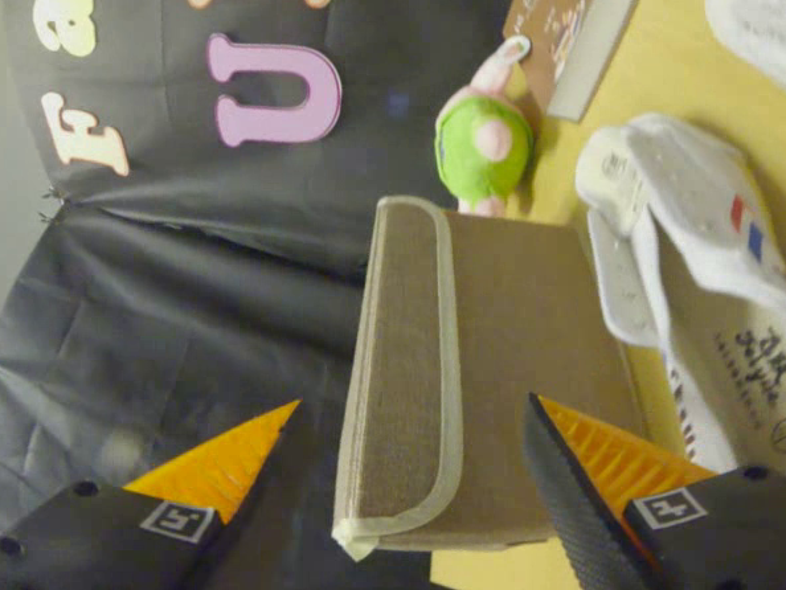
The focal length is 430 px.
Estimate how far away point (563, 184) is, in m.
0.410
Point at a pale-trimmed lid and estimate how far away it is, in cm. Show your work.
Position in the image: (402, 368)
Endpoints: (352, 375), (460, 385)
Apparent size = √((460 − 352)² + (385 − 375)²) = 108 px
Actual size ≈ 5.3 cm
Distance from the camera = focal length × actual size / apparent size = 430 × 5.3 / 108 = 21.1 cm
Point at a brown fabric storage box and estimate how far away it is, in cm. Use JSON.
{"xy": [528, 328], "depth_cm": 24.7}
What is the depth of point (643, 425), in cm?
20.3
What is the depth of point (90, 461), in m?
0.691
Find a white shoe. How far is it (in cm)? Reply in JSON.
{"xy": [727, 302], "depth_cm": 14.5}
